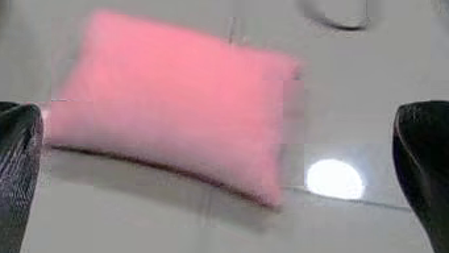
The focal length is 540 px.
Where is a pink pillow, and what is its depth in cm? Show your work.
Pixel: (158, 94)
Edge pixels: (71, 73), (283, 132)
Size in pixels = sqrt((283 - 71)^2 + (132 - 73)^2) = 220 px
Actual size: about 33.1 cm
Distance from the camera = focal length * actual size / size in pixels = 540 * 33.1 / 220 = 81.2 cm
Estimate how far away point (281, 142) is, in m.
0.785
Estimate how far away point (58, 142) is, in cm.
79.4
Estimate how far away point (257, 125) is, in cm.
77.2
